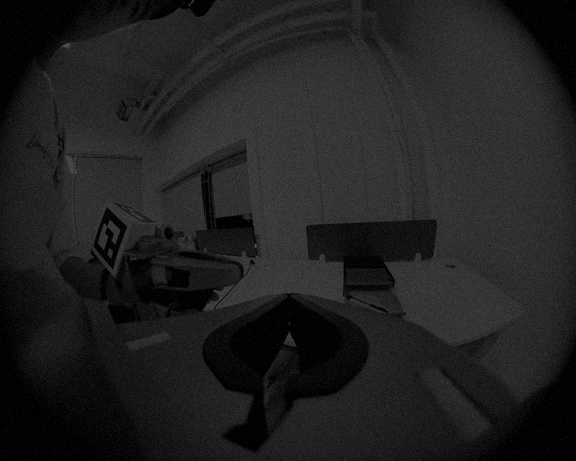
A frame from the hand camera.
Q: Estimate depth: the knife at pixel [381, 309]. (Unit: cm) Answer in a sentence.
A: The depth of the knife at pixel [381, 309] is 38.0 centimeters.
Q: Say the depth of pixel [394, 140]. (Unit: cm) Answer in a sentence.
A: The estimated depth of pixel [394, 140] from the camera is 60.8 centimeters.
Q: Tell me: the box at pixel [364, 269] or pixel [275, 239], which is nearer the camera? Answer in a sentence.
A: Checking the box at pixel [364, 269] against pixel [275, 239], the one with less depth is the box at pixel [364, 269].
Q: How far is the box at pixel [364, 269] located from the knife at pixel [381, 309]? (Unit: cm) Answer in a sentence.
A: The distance separating the box at pixel [364, 269] and the knife at pixel [381, 309] is roughly 21.6 centimeters.
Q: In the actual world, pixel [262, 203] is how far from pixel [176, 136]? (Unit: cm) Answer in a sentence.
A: The segment joining pixel [262, 203] and pixel [176, 136] has a length of 189.6 centimeters.
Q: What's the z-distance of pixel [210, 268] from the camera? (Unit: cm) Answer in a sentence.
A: Looking through the camera, pixel [210, 268] is about 13.2 centimeters away.
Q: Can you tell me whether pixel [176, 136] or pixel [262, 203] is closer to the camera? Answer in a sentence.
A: Of pixel [176, 136] and pixel [262, 203], nearest the camera position is pixel [262, 203].
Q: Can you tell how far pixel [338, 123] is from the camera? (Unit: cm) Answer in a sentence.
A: Along the camera's viewing axis, pixel [338, 123] is 77.8 centimeters out.
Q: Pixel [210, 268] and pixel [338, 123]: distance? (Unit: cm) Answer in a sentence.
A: Going straight from pixel [210, 268] to pixel [338, 123] covers 109.2 centimeters.
